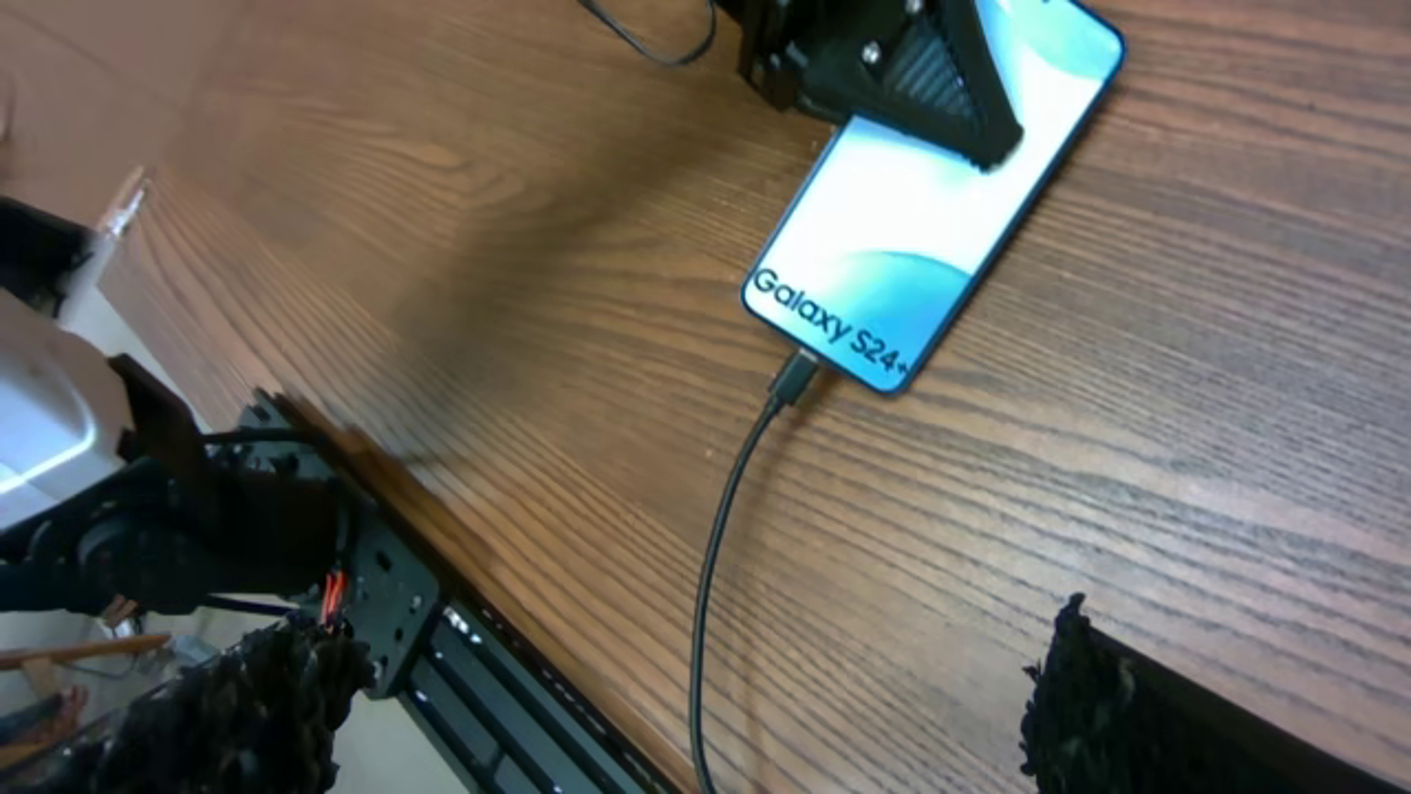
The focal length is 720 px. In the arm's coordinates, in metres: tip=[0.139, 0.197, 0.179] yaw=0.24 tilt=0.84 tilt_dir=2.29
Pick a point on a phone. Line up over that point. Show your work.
Phone: at (889, 239)
Spot straight below the gripper: (945, 628)
Error right in the image ≈ -0.004 m
Error up in the image ≈ 0.144 m
Image right, in the arm's axes = (cos(yaw), sin(yaw)) = (cos(0.24), sin(0.24)) = (0.971, 0.238)
Image up, in the arm's axes = (-sin(yaw), cos(yaw)) = (-0.238, 0.971)
Move = error right · image right + error up · image up = -0.004 · (0.971, 0.238) + 0.144 · (-0.238, 0.971) = (-0.038, 0.139) m
Target = tip + move = (0.139, 0.197) + (-0.038, 0.139) = (0.101, 0.336) m
Distance to move = √((-0.038)² + 0.139²) = 0.144 m
Lined up before moving (within 0.02 m)? 0.144 ≥ 0.02, so no
